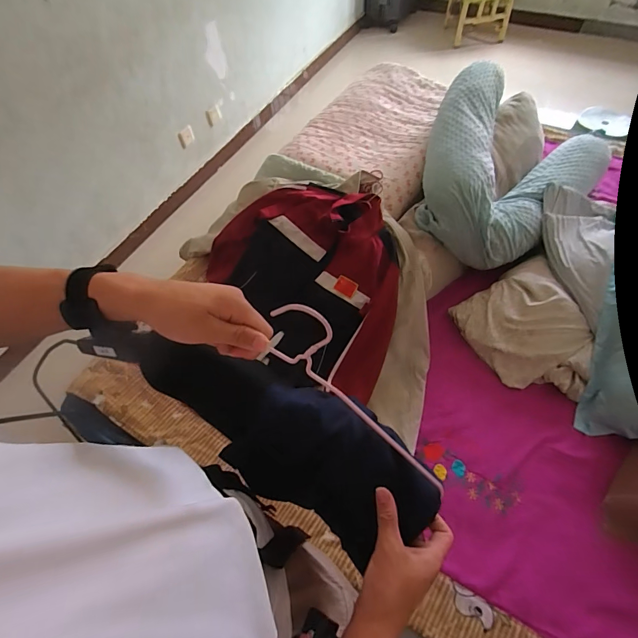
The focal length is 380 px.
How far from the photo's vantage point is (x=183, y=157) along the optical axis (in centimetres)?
207.6

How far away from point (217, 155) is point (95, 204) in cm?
80.5

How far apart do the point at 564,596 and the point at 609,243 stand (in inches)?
36.34

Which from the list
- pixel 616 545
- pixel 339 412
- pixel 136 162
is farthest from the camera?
pixel 136 162

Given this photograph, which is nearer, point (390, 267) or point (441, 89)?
point (390, 267)

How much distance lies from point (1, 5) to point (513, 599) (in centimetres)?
218.5

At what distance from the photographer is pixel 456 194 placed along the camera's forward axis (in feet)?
3.574

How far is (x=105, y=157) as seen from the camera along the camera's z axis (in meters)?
1.737

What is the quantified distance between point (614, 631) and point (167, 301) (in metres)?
1.075

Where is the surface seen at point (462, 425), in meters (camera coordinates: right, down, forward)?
(0.380, 0.281, 0.997)

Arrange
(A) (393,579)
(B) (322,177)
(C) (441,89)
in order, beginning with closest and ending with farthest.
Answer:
(A) (393,579) → (B) (322,177) → (C) (441,89)

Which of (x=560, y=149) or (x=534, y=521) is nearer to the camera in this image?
(x=534, y=521)

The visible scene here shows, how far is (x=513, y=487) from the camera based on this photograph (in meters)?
0.914

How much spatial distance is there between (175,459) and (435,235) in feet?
3.160

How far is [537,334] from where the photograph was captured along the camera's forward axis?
1043mm

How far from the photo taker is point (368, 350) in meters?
1.028

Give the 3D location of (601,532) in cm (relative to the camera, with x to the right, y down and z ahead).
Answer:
(64.6, 48.9, 86.2)

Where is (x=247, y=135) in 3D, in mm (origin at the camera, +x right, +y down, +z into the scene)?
(-468, -1195, 2458)

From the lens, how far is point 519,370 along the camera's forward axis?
104.8 centimetres

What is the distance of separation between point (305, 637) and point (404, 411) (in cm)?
68.0

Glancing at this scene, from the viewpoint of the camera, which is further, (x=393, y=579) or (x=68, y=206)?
(x=68, y=206)

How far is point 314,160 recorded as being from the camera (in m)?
1.381

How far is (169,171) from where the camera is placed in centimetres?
203.1
